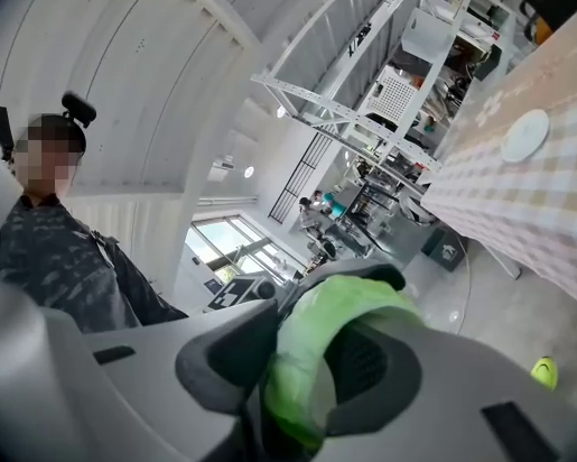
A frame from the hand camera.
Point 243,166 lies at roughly 628 centimetres from the camera.
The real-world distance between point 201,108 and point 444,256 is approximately 271 centimetres.
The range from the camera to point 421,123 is 315 centimetres.
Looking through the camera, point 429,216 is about 115 centimetres away.
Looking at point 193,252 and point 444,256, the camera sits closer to point 444,256.
